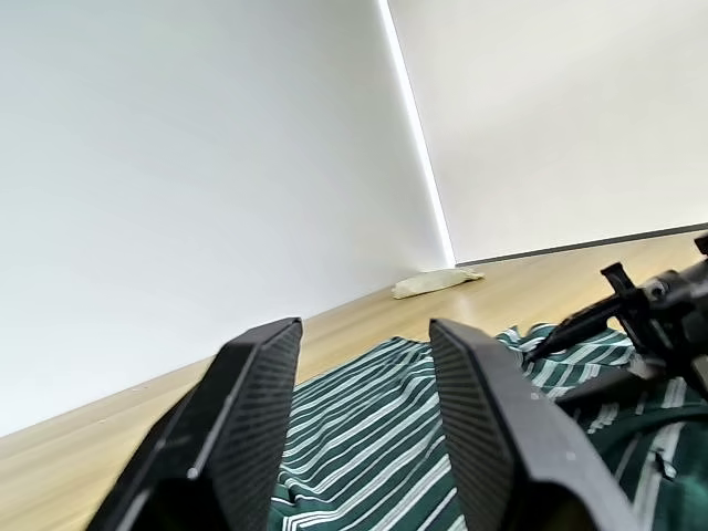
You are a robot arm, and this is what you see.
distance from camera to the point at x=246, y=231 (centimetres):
73.8
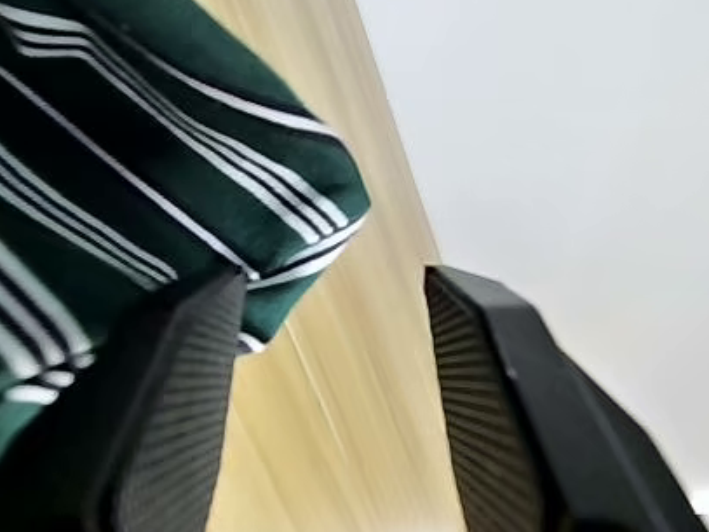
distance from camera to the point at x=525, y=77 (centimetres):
50.0
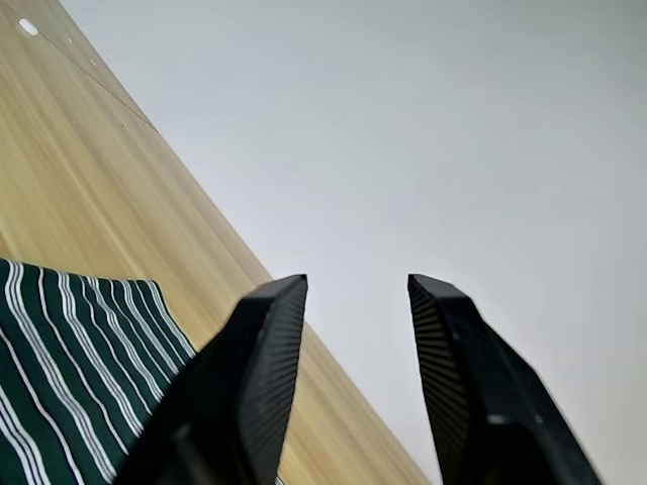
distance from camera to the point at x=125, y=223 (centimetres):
36.2
